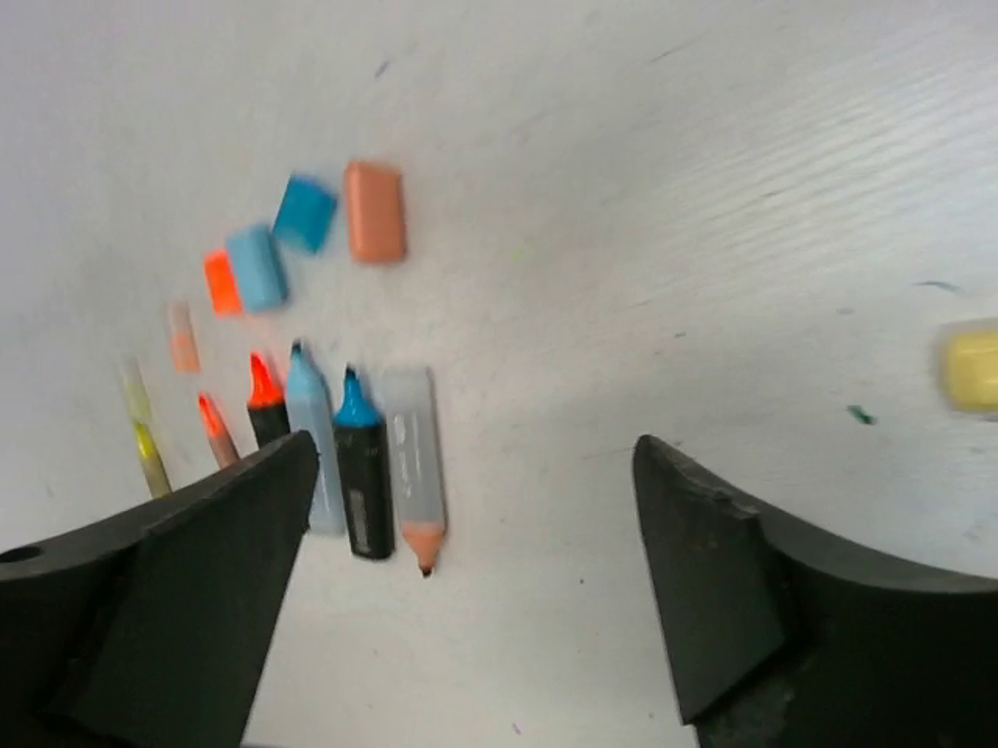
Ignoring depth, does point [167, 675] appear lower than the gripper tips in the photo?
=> Yes.
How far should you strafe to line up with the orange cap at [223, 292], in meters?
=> My estimate is 0.142 m left.
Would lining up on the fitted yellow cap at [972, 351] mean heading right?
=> Yes.
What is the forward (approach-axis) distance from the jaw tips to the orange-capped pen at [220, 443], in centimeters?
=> 11.6 cm forward.
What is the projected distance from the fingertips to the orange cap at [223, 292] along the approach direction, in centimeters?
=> 16.0 cm in the pointing direction.
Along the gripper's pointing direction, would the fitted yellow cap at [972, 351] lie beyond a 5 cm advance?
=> No.
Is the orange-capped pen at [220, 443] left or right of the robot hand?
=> Easy: left.
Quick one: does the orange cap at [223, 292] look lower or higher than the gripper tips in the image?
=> The orange cap at [223, 292] is higher in the image.
